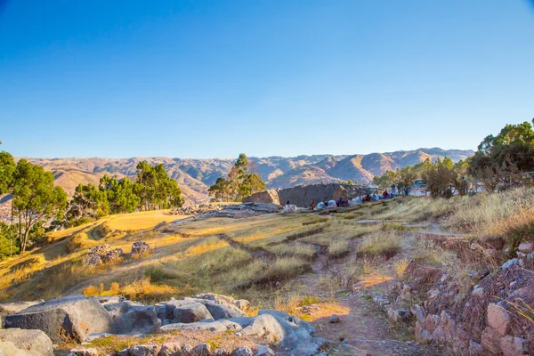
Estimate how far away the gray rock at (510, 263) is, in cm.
483.2
